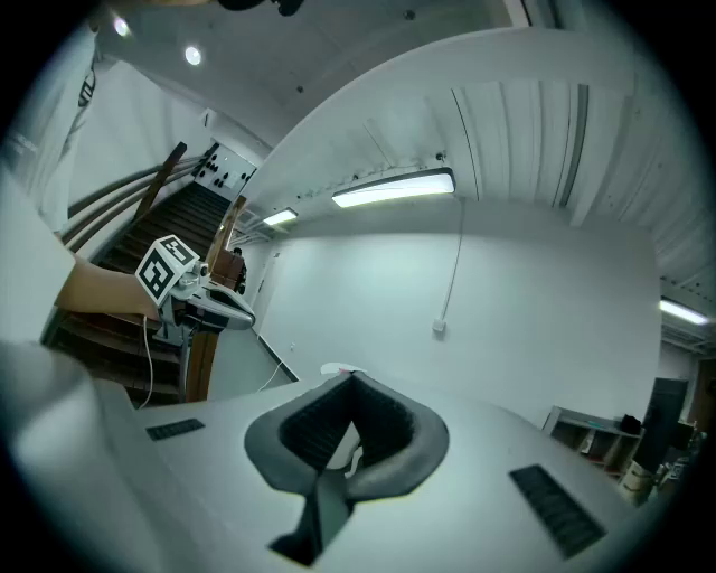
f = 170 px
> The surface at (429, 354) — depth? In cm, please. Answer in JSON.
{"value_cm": 119.5}
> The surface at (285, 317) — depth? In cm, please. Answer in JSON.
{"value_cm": 251.2}
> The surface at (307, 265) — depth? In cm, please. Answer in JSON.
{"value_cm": 260.1}
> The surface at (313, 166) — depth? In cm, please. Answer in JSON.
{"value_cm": 162.4}
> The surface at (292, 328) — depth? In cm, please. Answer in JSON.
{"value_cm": 231.3}
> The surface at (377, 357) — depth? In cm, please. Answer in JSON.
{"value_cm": 143.6}
